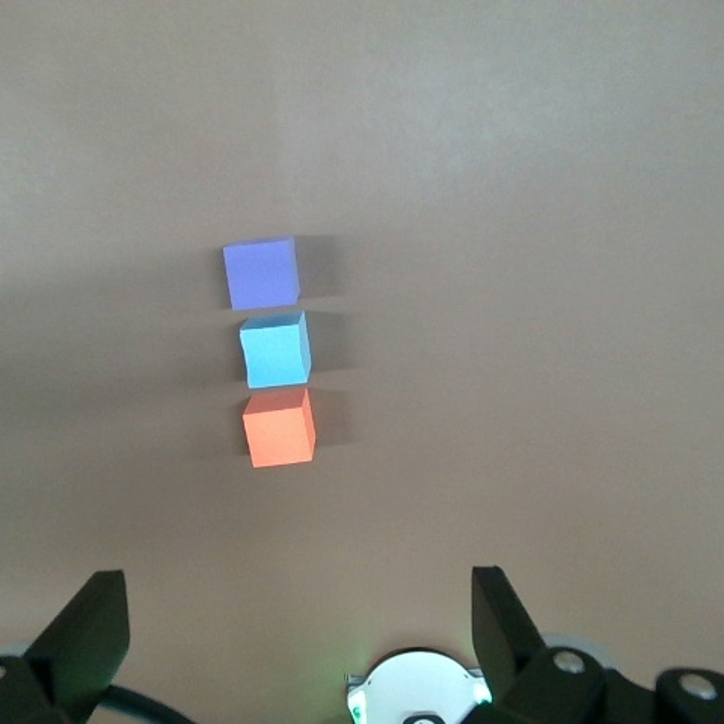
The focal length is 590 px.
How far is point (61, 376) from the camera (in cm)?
64.7
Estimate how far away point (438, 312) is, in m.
0.611
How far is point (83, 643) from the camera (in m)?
0.123
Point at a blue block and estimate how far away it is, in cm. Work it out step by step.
Pixel: (276, 347)
Edges: (245, 355), (308, 346)
Span in the image = √((308 - 245)² + (355 - 346)²) = 64 px
Real span ≈ 6.3 cm
Depth = focal length · real span / span in the image = 590 · 6.3 / 64 = 58.1 cm
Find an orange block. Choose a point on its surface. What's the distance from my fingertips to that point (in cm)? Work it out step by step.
Where the fingertips would meet: pixel (300, 576), depth ≈ 16.4 cm
Orange block: pixel (279, 423), depth ≈ 58.9 cm
Ahead = object depth - fingertip depth = 58.9 - 16.4 = 42.5 cm
Right of the fingertips ≈ -4.8 cm
Down from the fingertips ≈ -0.1 cm
Total distance = √(ahead² + right² + down²) = √(42.5² + (-4.8)² + (-0.1)²) = 42.8 cm
